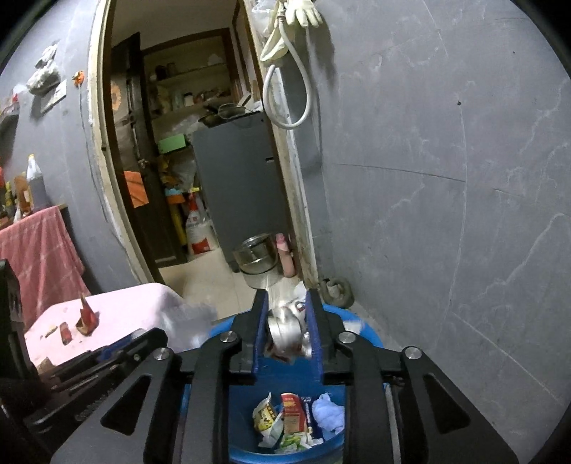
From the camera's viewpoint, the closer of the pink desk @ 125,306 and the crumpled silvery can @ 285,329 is the crumpled silvery can.
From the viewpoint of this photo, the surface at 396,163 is 45.5 cm away.
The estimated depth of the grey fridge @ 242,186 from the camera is 115.3 cm.
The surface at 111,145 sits 62.3 cm from the camera.
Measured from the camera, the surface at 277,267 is 112.9 cm away.
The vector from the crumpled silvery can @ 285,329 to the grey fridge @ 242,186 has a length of 112.2 cm.
